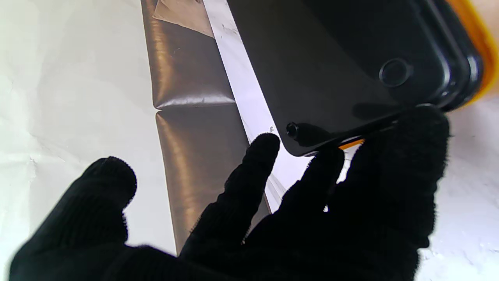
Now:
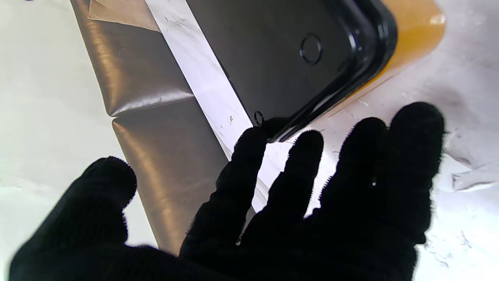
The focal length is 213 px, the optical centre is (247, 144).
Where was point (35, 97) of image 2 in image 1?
[94, 79]
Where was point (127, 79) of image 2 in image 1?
[176, 76]
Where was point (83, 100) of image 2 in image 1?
[134, 89]
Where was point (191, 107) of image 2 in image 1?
[230, 112]
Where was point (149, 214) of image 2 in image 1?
[173, 209]
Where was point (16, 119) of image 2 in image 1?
[74, 96]
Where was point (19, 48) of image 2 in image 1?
[90, 35]
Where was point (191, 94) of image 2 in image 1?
[232, 100]
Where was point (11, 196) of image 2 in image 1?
[54, 166]
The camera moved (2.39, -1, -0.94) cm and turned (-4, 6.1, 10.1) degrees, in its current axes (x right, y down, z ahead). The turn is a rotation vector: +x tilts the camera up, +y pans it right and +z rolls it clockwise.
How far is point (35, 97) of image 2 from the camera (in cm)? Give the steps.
In image 1: (94, 79)
Lens distortion: small
Without the rotation = (94, 79) rotated by (4, -6.1, -10.1) degrees = (41, 89)
Disparity in y = 89 - 97 = -8 px, too small to triangulate
Estimated depth ≈ 38.1 cm
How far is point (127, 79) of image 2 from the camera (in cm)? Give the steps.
In image 1: (176, 76)
Lens distortion: small
Without the rotation = (176, 76) rotated by (4, -6.1, -10.1) degrees = (135, 72)
Disparity in x = 135 - 127 = 8 px, too small to triangulate
Estimated depth ≈ 46.3 cm
